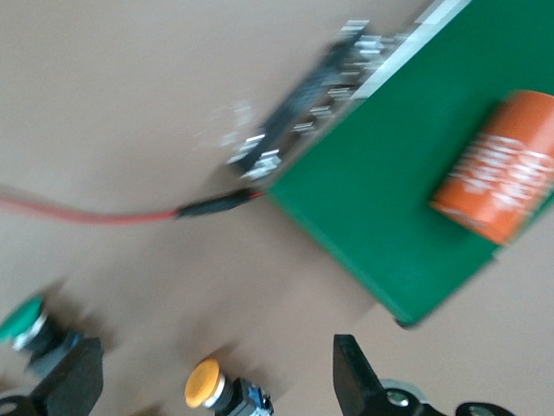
Operator: how far till the fingertips are even with the yellow button seen at (202, 385)
(in inches)
Robot: 5.9
Operator: In the eye-in-hand camera, how far vertically is the yellow button seen at (202, 385) from the gripper's approach line? (in inches) Use signs: + is up.
Robot: -4.2
Operator: Left/right offset of the yellow button seen at (202, 385) with respect to the end effector? (in inches) Count right as positive.
Robot: -1.0
Operator: Lateral offset, tool tip to the orange cylinder seen at (508, 170)? (in inches) Positive means right.
Robot: +6.3
Operator: To line the tool tip up with the orange cylinder seen at (508, 170), do you move up or down in the image?
Robot: up
Operator: The green-capped button seen at (21, 319) on the left side of the tool? Yes or no?
Robot: Yes.
